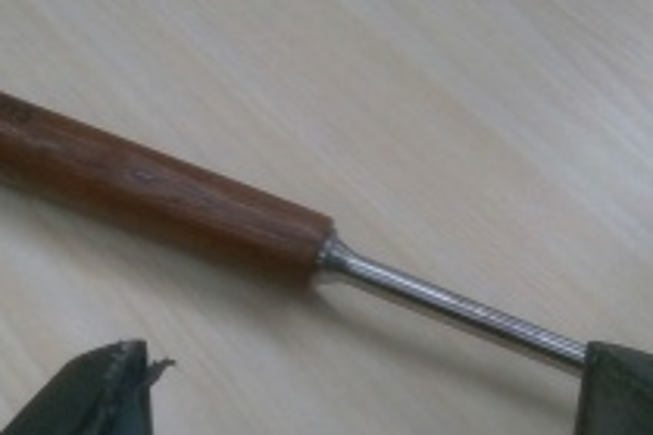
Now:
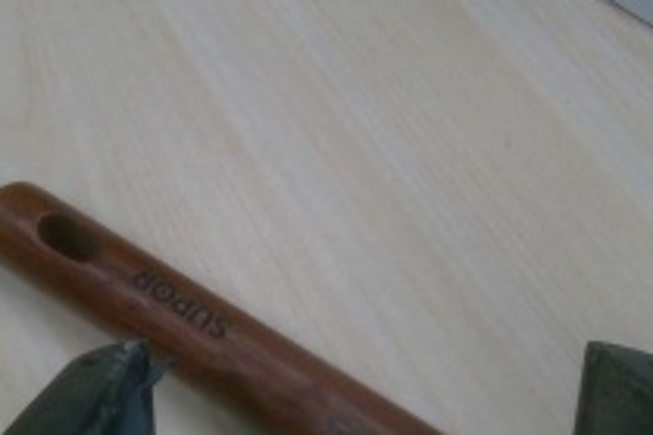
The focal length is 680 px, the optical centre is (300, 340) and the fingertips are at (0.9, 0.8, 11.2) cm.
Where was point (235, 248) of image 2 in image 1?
[23, 67]
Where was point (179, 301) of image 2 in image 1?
out of view
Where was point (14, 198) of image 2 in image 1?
out of view
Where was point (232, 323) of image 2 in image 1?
[31, 111]
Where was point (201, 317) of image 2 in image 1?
[7, 108]
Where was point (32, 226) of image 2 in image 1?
out of view
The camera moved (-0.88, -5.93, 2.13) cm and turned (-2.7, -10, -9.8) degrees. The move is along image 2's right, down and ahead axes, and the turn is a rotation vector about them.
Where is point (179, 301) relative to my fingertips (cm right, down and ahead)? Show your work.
In image 1: out of view, so can't triangulate
Estimated depth: about 12.8 cm
Right of the camera = (x - centre x) * depth / focal length = (179 - 300) * 12.8 / 680 = -2.3 cm
Down from the camera = (y - centre y) * depth / focal length = (301 - 340) * 12.8 / 680 = -0.7 cm
Offset = (right, down, depth) - fingertips = (-2.3, -0.7, 12.8) - (0.9, 0.8, 11.2) = (-3.2, -1.5, 1.6) cm
Between the fingers? no
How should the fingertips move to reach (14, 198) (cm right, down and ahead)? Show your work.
In image 1: out of view, so can't triangulate
Estimated depth: about 13.4 cm
Right of the camera = (x - centre x) * depth / focal length = (14 - 300) * 13.4 / 680 = -5.6 cm
Down from the camera = (y - centre y) * depth / focal length = (198 - 340) * 13.4 / 680 = -2.8 cm
Offset = (right, down, depth) - fingertips = (-5.6, -2.8, 13.4) - (0.9, 0.8, 11.2) = (-6.5, -3.6, 2.2) cm
Between the fingers? no
